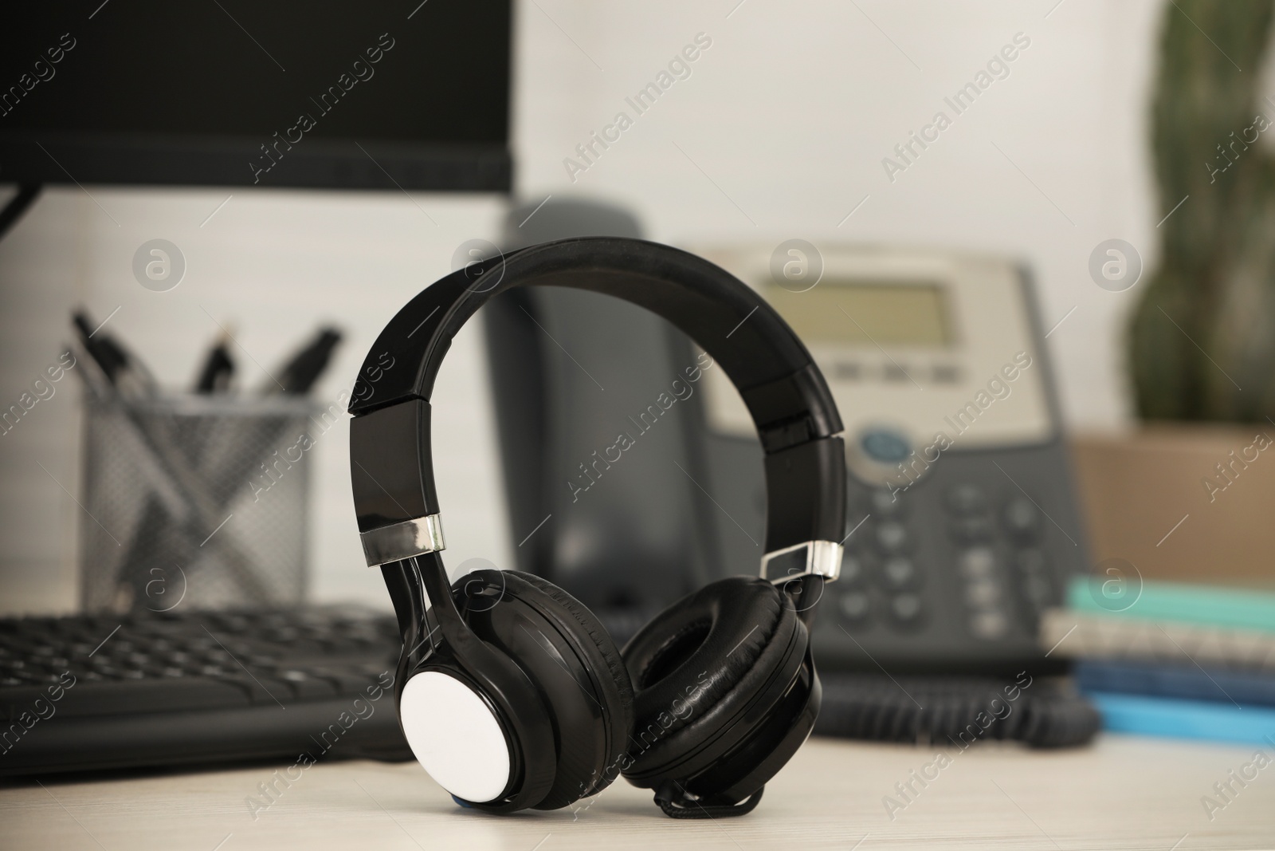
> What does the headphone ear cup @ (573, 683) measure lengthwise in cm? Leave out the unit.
6.6
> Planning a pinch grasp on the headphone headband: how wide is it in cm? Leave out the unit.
15.2
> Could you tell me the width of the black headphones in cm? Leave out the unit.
16.2
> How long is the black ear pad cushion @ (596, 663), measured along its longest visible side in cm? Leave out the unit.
6.3
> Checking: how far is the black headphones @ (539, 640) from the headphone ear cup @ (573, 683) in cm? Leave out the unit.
1.7
